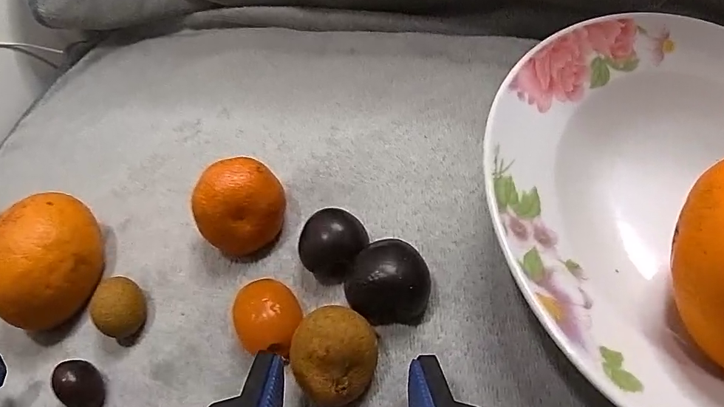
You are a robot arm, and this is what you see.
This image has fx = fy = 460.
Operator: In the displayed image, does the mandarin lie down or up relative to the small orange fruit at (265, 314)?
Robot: Up.
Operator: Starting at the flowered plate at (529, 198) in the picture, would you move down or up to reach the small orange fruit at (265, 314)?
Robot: Down.
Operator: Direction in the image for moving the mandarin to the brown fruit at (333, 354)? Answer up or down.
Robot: Down.
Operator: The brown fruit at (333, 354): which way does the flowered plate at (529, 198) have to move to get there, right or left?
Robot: Left.
